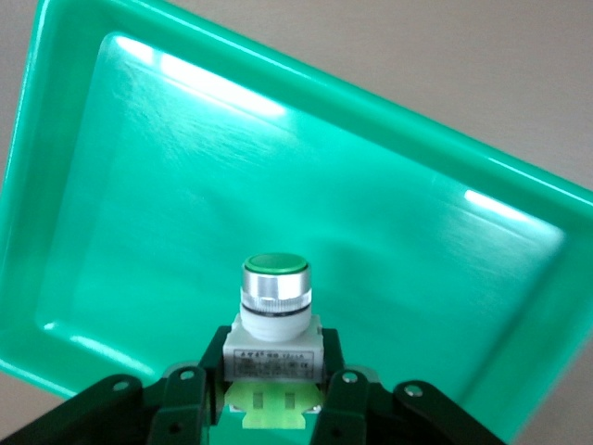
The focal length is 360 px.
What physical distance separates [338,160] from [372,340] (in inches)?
4.65

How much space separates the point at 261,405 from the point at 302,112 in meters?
0.151

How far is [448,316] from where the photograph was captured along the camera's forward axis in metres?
0.226

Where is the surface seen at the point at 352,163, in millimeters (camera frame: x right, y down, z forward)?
(31, -37, 209)

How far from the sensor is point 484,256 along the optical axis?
0.706 feet

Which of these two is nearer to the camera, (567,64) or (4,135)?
(567,64)

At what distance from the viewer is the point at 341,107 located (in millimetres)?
190

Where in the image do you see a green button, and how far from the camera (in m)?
(273, 296), 0.131 m

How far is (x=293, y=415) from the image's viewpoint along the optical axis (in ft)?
0.442

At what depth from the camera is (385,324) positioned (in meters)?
0.231

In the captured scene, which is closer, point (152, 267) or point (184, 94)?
point (184, 94)

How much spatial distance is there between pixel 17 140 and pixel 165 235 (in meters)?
0.094

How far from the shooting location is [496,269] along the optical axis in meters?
0.217

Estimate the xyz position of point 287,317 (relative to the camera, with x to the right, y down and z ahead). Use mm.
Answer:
(-4, 34, 134)

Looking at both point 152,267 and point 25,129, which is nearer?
point 25,129

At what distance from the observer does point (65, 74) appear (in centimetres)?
20.1

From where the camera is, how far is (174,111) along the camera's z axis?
0.211 metres

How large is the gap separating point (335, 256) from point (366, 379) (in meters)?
0.110
